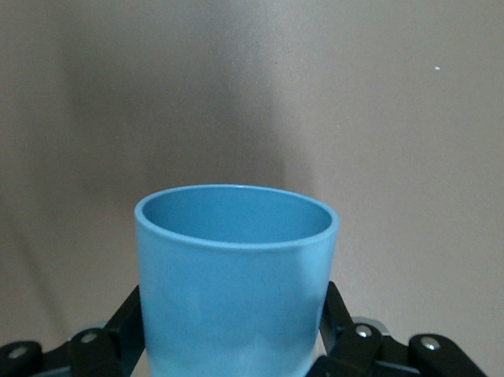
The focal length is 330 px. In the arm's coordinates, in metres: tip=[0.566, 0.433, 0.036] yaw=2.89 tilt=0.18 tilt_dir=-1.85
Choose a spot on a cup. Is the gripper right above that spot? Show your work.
Cup: pixel (236, 267)
Where the gripper would land: (236, 294)
Error right in the picture ≈ 0.003 m
Error up in the picture ≈ 0.027 m
Picture right, in the arm's axes = (cos(yaw), sin(yaw)) = (cos(2.89), sin(2.89)) = (-0.969, 0.249)
Picture up, in the arm's axes = (-sin(yaw), cos(yaw)) = (-0.249, -0.969)
Move = error right * picture right + error up * picture up = 0.003 * (-0.969, 0.249) + 0.027 * (-0.249, -0.969) = (-0.010, -0.025) m
Goal = tip + move = (0.566, 0.433) + (-0.010, -0.025) = (0.556, 0.408) m
Distance to move = sqrt((-0.010)^2 + (-0.025)^2) = 0.027 m
Lined up (within 0.02 m)? 0.027 >= 0.02, so no
